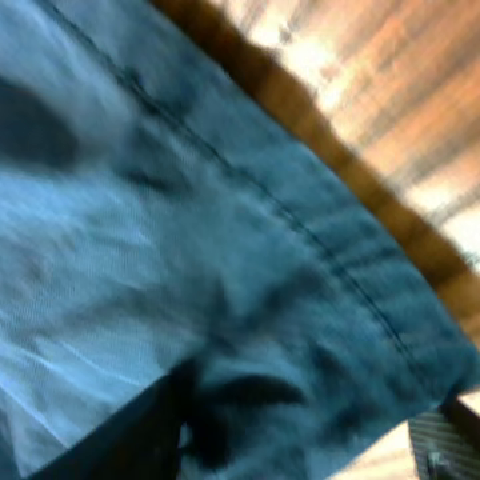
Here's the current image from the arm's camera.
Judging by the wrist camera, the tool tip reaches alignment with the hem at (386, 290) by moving up.
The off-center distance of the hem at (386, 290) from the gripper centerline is 1.4cm to the right.
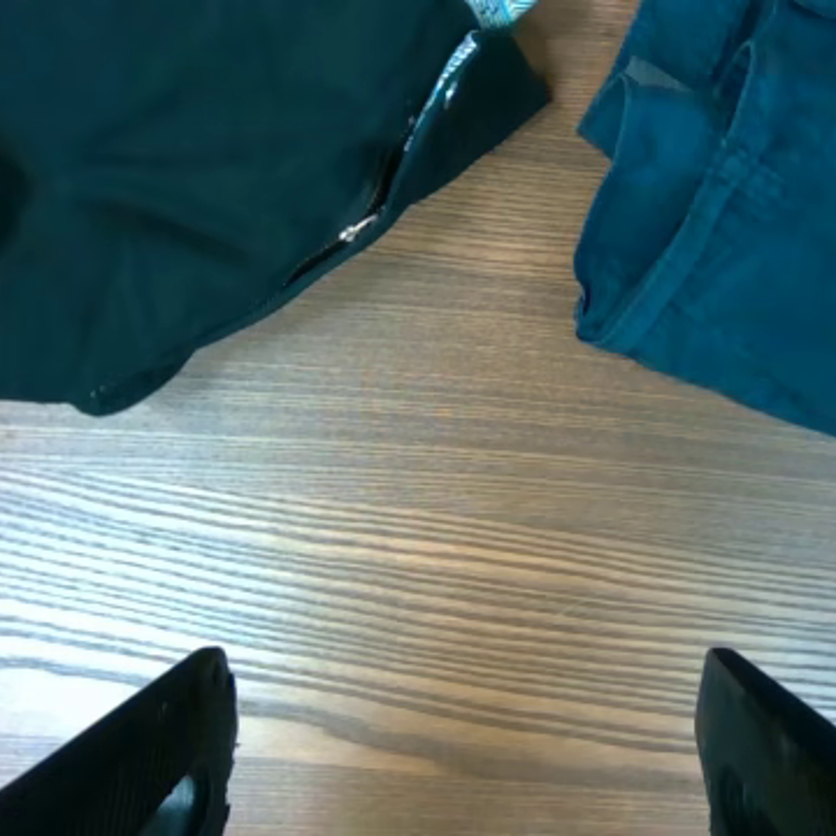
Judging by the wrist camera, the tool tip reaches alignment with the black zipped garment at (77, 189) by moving up.
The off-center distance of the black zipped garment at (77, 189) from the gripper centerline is 14.0cm to the left.
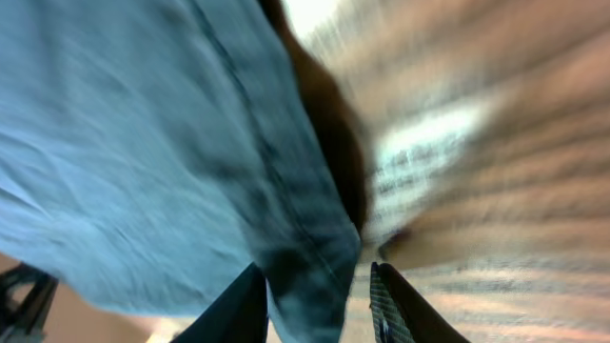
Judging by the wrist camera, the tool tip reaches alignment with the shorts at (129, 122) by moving up.
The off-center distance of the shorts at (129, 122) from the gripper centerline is 5.6cm to the left.
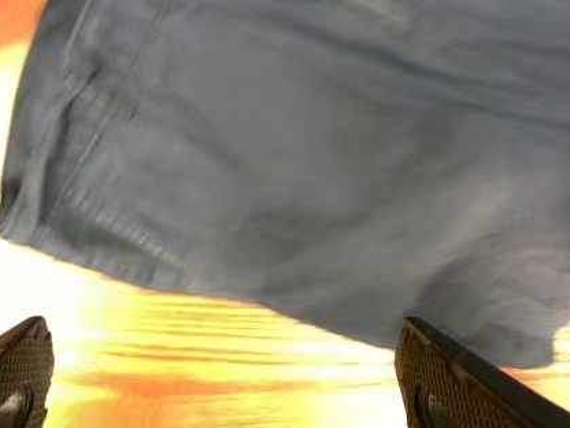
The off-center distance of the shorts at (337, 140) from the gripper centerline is 7.6cm to the right.
